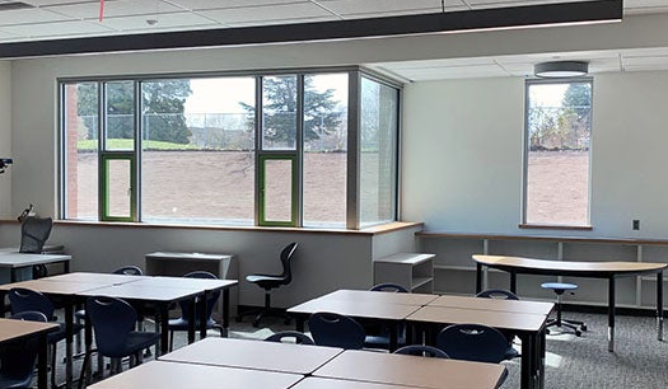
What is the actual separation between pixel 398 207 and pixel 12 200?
5.16m

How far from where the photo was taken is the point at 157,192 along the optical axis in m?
9.86

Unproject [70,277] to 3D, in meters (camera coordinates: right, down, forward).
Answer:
(-2.34, 0.74, 6.85)

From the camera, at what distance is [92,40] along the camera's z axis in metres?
6.80

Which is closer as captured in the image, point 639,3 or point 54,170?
point 639,3

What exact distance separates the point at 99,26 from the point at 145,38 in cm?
186

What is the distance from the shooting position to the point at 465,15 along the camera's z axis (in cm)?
574

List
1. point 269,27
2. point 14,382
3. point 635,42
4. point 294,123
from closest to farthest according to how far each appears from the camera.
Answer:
1. point 14,382
2. point 269,27
3. point 635,42
4. point 294,123

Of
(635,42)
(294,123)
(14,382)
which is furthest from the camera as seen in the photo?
(294,123)

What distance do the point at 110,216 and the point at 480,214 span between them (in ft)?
15.6

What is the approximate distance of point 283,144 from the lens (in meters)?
9.31

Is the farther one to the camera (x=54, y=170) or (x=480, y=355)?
(x=54, y=170)

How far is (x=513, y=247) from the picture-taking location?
9.78 m

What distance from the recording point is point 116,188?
10.00 meters

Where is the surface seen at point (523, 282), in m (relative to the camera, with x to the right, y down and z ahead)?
(2.38, 1.11, 9.75)

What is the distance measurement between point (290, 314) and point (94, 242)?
5244 millimetres

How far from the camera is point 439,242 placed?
10111mm

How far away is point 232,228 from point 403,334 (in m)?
4.03

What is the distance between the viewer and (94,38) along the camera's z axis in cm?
681

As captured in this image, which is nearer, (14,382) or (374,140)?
(14,382)

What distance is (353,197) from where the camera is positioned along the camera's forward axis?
8.83m

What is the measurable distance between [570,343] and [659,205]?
8.42ft

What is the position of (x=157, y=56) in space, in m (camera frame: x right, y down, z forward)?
(-2.18, -1.70, 9.62)
